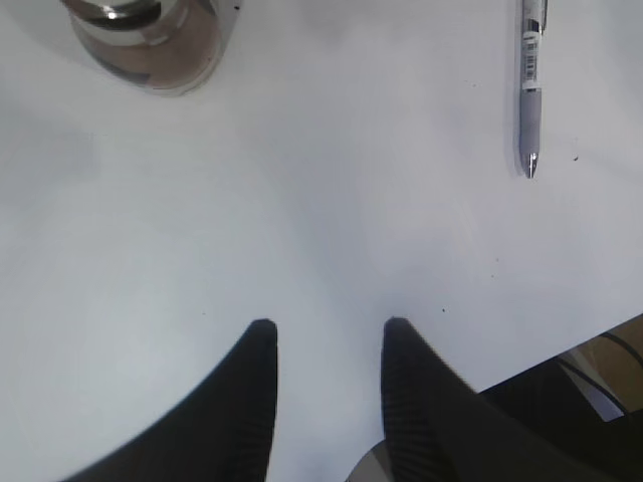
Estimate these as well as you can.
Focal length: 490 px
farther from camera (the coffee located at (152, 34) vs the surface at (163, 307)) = surface at (163, 307)
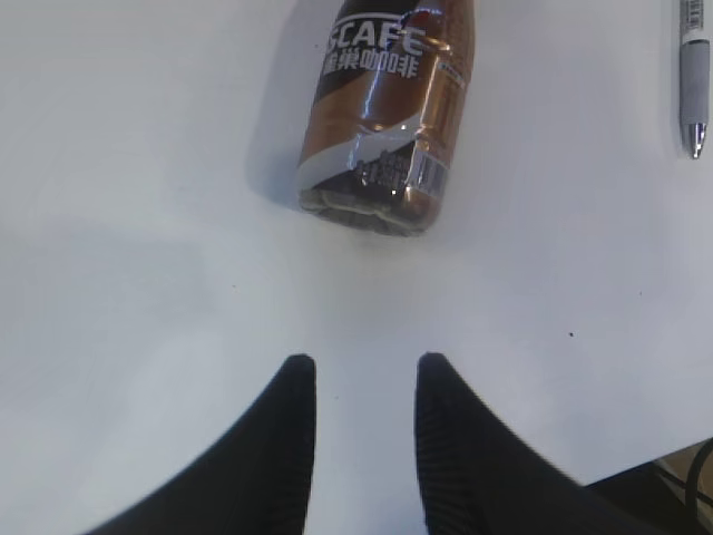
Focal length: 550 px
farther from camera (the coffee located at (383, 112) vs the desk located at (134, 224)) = desk
